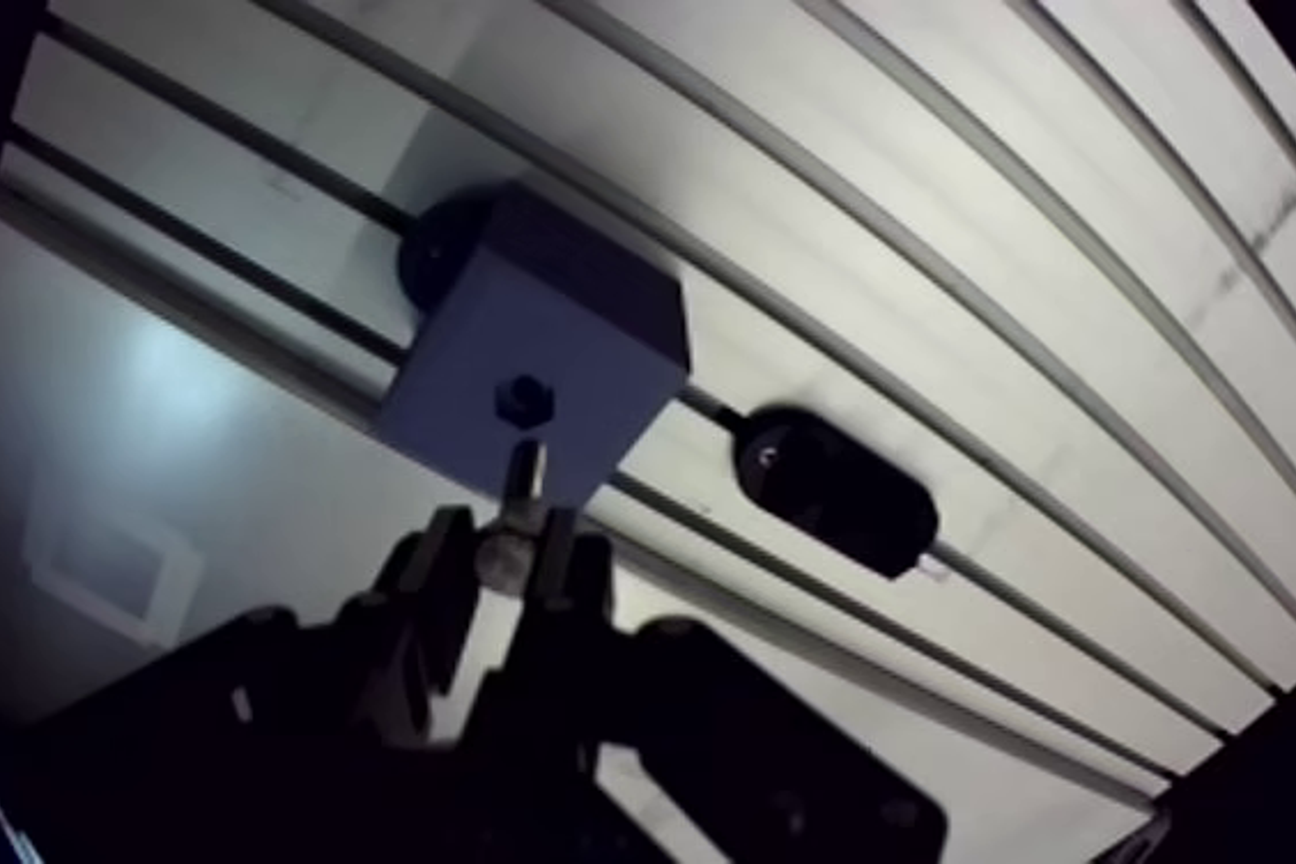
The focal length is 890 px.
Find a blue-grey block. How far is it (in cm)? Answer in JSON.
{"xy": [554, 311], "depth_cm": 25.4}
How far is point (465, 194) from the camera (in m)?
0.300
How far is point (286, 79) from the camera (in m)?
0.272
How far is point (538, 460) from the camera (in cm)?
19.9
